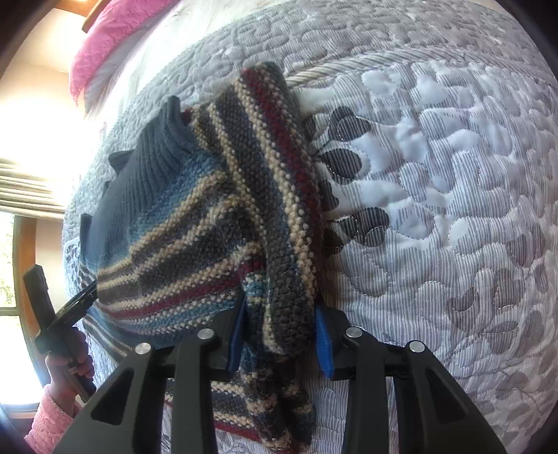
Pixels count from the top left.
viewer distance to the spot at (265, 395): 0.09 meters.
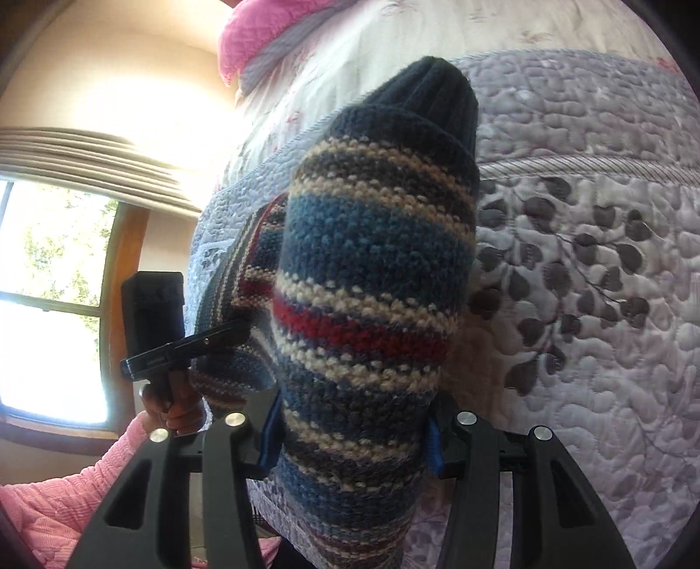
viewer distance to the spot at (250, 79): 0.59 meters.
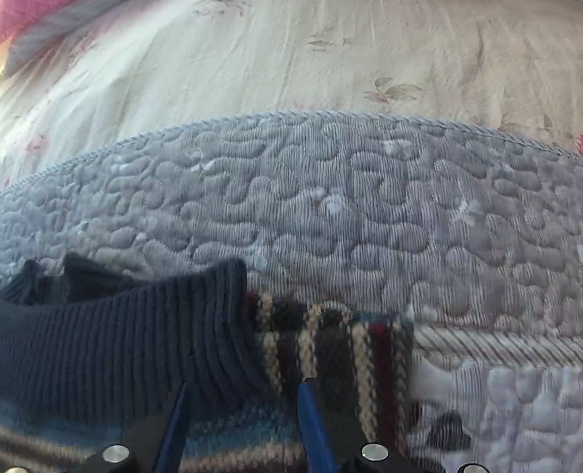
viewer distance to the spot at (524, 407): 0.14 meters.
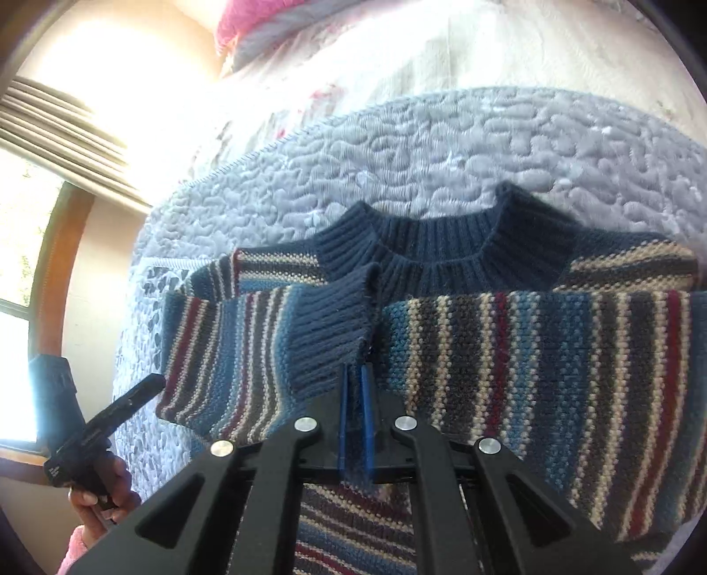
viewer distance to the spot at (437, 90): 0.19 meters.
